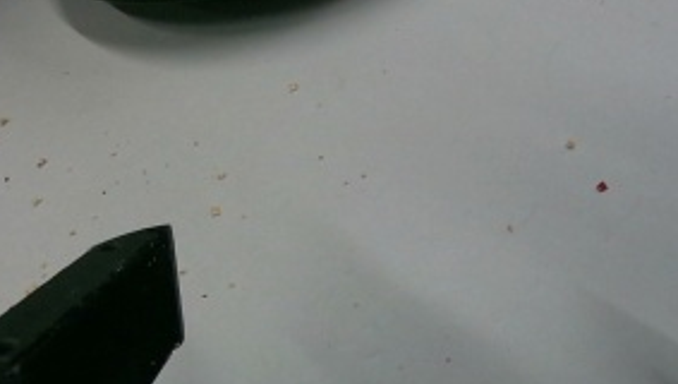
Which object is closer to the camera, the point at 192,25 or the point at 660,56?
the point at 660,56

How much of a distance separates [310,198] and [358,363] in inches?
1.98

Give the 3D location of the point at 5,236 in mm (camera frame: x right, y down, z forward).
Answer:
(-104, 14, 172)

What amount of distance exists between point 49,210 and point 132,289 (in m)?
0.115

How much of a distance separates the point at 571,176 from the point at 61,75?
0.639ft

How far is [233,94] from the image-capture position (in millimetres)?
185

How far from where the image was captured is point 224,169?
0.543 feet

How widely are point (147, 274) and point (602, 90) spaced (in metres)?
0.132

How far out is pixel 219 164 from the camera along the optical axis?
16.7 cm

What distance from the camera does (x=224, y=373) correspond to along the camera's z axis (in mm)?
127

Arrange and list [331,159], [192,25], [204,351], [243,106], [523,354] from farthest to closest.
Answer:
[192,25] → [243,106] → [331,159] → [204,351] → [523,354]

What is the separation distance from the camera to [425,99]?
162 mm

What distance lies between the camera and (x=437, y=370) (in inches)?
4.50

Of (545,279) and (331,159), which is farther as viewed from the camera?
(331,159)

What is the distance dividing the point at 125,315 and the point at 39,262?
4.11 inches

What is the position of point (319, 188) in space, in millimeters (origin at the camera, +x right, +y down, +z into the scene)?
(-5, -1, 152)

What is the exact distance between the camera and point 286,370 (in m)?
0.123

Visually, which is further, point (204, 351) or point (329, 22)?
point (329, 22)

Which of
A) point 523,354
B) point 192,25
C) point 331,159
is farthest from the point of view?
point 192,25

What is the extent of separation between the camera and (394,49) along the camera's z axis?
179 millimetres

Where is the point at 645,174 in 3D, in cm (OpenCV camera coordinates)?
(7.9, -0.5, 12.8)

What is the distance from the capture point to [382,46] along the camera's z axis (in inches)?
7.11

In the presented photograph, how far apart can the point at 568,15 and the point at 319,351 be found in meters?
0.133
